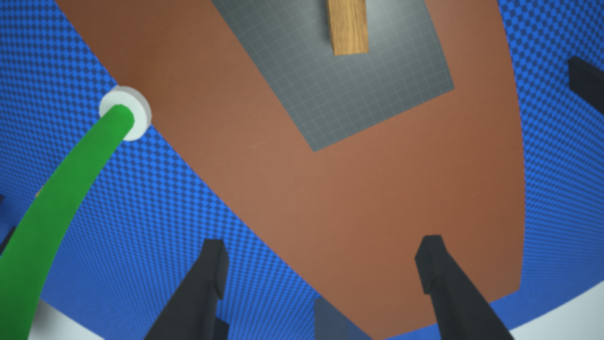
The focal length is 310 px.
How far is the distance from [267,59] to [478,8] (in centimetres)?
30.7

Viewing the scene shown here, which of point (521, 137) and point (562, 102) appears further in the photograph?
point (562, 102)

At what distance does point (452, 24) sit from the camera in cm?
35.8

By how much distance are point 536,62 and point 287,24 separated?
53.40 inches

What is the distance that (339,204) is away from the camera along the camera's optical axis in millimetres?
562

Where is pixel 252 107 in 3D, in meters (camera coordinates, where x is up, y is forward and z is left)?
(0.092, 0.443, 0.073)

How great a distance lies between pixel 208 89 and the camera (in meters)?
0.42

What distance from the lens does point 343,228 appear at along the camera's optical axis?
1.973 ft

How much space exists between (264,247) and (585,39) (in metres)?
2.16

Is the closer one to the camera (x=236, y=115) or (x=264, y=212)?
(x=236, y=115)

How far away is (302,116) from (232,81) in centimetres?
11.4

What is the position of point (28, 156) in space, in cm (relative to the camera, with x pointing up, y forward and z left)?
(8.6, 141.4, 172.2)

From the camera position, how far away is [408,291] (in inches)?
30.20

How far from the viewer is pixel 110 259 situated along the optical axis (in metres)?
2.01

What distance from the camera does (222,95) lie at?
16.96 inches

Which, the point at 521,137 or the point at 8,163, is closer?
the point at 521,137

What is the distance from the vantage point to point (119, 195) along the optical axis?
1595 millimetres
